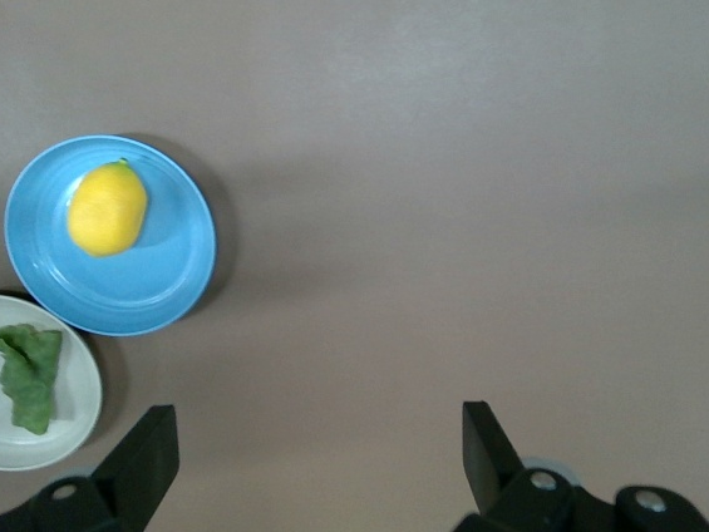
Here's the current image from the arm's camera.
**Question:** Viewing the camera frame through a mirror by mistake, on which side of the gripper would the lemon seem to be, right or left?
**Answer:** right

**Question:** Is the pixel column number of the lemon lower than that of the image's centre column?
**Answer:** yes

